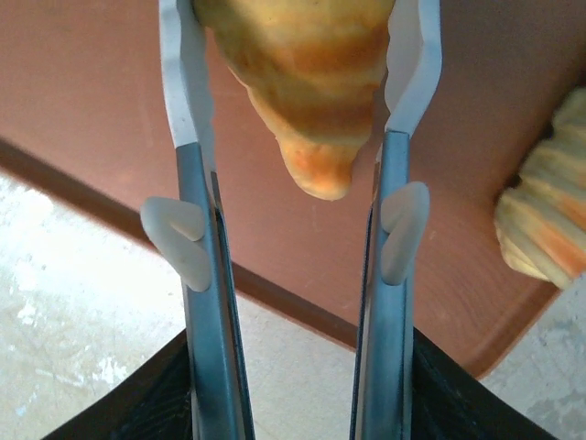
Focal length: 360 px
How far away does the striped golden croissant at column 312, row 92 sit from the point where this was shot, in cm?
Around 13.6 cm.
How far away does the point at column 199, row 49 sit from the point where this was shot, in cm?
Around 11.1 cm.
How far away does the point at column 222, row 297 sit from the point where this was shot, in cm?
Around 7.9 cm.
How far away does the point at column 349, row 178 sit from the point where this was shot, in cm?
Around 16.1 cm.
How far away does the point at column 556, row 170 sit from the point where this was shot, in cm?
Around 17.1 cm.
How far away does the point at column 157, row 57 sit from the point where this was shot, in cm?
Around 15.9 cm.
